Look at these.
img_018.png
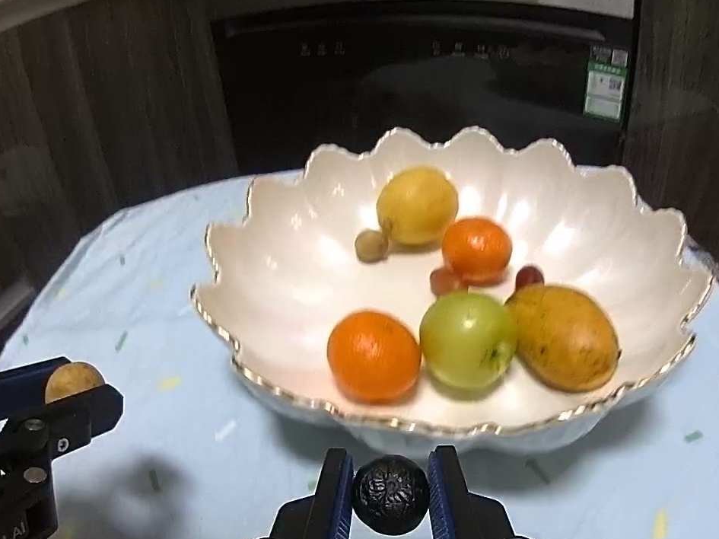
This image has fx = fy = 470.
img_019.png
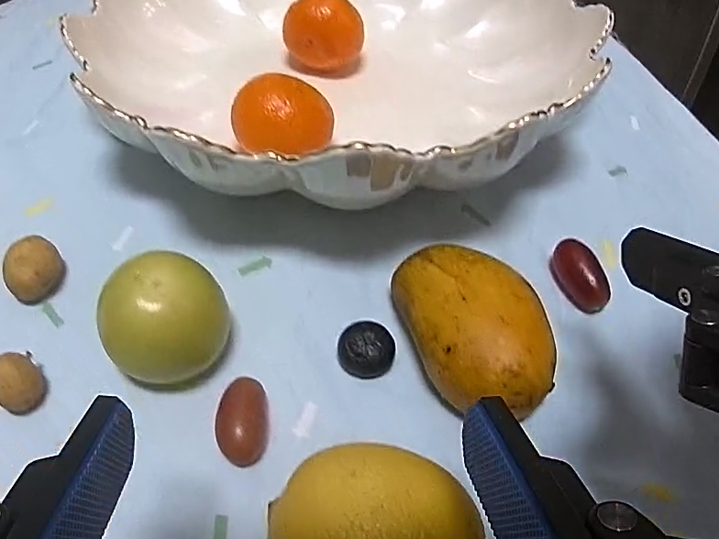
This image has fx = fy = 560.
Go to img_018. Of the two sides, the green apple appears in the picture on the right.
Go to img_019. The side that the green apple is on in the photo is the left.
